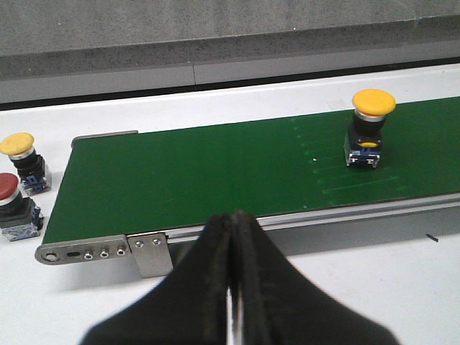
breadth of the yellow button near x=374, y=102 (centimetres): 4
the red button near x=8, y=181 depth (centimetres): 37
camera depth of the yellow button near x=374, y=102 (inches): 13
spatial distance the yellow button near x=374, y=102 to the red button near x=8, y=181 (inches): 15
